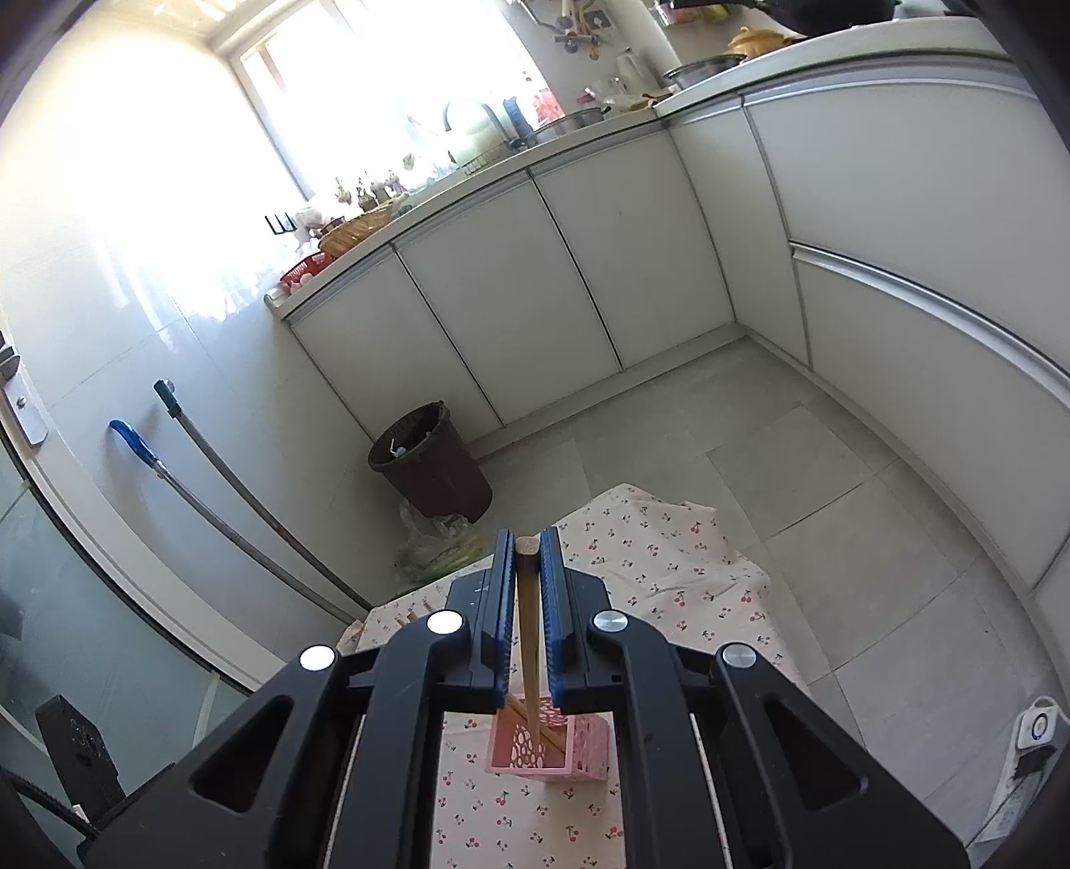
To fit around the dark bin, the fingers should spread 216 mm.
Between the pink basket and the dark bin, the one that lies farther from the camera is the dark bin.
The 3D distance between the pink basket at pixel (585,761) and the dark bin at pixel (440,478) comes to 827 mm.
